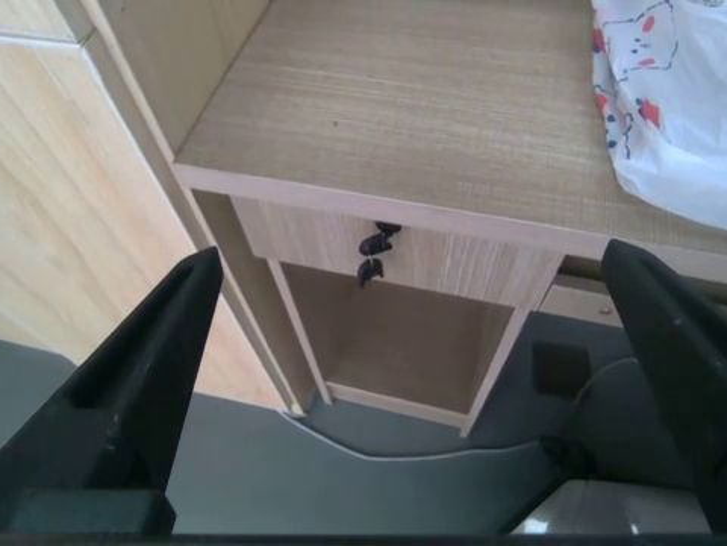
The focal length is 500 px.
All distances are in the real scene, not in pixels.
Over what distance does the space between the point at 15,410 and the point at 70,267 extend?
2.469 ft

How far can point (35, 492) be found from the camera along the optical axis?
0.066m

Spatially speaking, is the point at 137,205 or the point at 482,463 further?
the point at 482,463

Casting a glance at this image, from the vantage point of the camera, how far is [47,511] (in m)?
0.063

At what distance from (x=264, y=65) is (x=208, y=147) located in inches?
4.36

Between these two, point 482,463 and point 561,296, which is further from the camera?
point 482,463

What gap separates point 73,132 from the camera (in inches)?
15.16

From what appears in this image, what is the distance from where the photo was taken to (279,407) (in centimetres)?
93.6

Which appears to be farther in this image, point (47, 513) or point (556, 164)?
point (556, 164)

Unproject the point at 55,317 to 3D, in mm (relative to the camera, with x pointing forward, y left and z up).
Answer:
(774, 491, -71)

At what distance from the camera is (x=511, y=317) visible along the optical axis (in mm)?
552

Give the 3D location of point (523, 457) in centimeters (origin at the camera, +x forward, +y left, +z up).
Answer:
(96.0, -31.3, -36.2)

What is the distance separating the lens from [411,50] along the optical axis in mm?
472

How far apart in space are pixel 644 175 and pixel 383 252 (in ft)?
0.723

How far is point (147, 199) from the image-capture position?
442 millimetres

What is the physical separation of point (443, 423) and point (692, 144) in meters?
0.795

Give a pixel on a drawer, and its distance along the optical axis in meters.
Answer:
(485, 273), 0.458 meters

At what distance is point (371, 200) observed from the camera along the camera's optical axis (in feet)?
1.263
